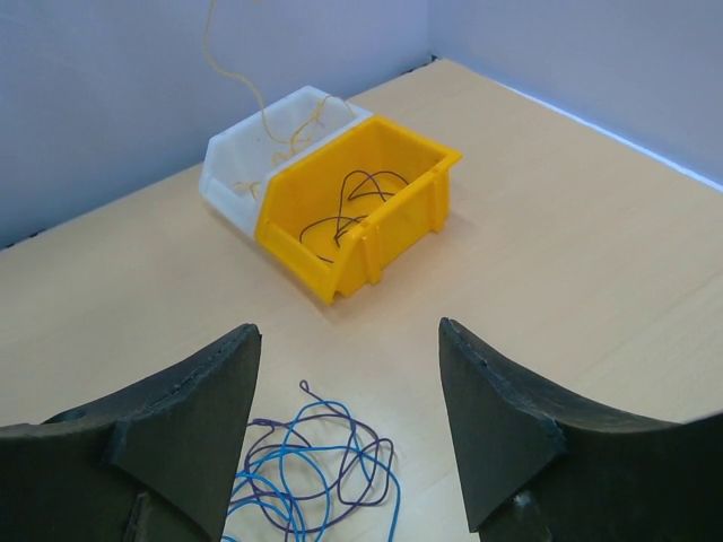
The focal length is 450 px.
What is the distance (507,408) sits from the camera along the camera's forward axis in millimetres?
78

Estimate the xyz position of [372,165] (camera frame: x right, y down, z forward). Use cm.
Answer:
(0.9, -11.9, 48.9)

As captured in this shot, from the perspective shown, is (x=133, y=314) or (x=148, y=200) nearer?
(x=133, y=314)

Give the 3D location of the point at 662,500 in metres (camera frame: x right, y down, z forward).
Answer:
(0.029, 0.022, 0.043)

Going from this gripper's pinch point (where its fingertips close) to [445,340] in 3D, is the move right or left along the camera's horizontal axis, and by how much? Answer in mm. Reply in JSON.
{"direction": "right", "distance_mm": 30}

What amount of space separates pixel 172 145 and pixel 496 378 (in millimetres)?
636

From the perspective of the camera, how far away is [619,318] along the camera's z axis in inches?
14.16

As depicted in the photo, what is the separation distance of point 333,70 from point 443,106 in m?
0.188

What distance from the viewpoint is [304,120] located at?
21.59 inches

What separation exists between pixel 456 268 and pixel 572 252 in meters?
0.107

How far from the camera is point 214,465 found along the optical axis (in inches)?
4.05

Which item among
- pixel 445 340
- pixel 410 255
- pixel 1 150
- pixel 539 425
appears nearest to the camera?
pixel 539 425

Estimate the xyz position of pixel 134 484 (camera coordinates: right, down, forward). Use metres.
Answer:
(-0.035, 0.032, 0.068)

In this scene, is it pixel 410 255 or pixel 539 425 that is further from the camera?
pixel 410 255

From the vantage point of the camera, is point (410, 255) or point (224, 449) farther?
point (410, 255)

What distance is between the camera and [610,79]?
49.1cm

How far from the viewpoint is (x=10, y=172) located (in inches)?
21.30

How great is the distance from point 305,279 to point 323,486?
0.169 m

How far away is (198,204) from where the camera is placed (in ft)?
1.777

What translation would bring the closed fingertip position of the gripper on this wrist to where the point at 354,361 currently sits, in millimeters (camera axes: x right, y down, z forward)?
(-3, 53, 220)

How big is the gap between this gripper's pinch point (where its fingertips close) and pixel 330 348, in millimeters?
237

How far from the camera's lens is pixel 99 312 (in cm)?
44.7

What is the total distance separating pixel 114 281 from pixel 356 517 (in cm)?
35.3

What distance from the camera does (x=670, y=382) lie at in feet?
1.050

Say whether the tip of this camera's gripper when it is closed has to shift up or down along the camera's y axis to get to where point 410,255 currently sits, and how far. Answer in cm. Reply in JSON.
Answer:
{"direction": "up", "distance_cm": 3.7}

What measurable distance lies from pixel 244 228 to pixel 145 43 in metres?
0.281

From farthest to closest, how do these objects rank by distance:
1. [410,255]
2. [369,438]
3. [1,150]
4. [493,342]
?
1. [1,150]
2. [410,255]
3. [493,342]
4. [369,438]
